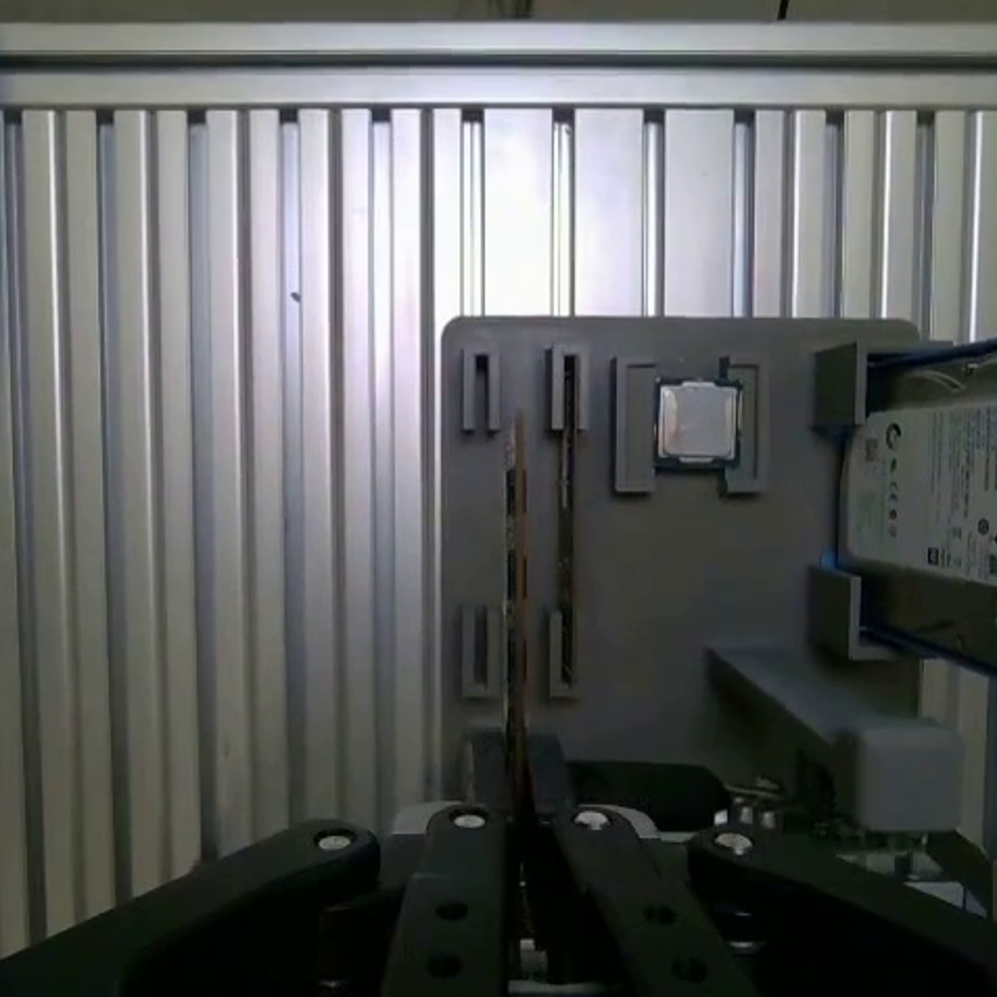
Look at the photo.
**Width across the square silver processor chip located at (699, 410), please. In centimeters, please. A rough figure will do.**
The breadth of the square silver processor chip located at (699, 410) is about 3 cm.

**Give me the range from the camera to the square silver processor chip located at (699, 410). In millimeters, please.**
The z-distance from the camera to the square silver processor chip located at (699, 410) is 342 mm.

